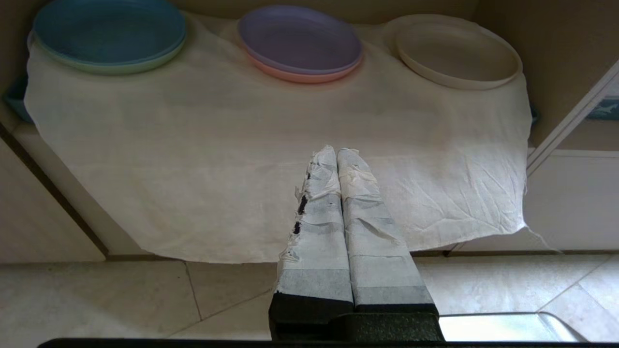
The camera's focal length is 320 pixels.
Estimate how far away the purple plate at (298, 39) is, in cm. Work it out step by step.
Real span ≈ 19.5 cm
Endpoints: (238, 31), (361, 49)
Span in pixels = √((361 - 238)² + (49 - 31)²) = 124 px
Depth = focal length × real span / span in pixels = 320 × 19.5 / 124 = 50.3 cm
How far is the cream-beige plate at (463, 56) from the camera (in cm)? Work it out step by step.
Real span ≈ 21.1 cm
Endpoints: (398, 53), (520, 59)
Span in pixels = √((520 - 398)² + (59 - 53)²) = 122 px
Depth = focal length × real span / span in pixels = 320 × 21.1 / 122 = 55.3 cm
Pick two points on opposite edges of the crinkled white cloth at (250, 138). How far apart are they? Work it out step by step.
Real span ≈ 71.9 cm
Endpoints: (43, 137), (526, 140)
Span in pixels = √((526 - 43)² + (140 - 137)²) = 483 px
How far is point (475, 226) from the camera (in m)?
0.525
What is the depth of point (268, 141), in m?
0.439
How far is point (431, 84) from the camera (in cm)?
49.2
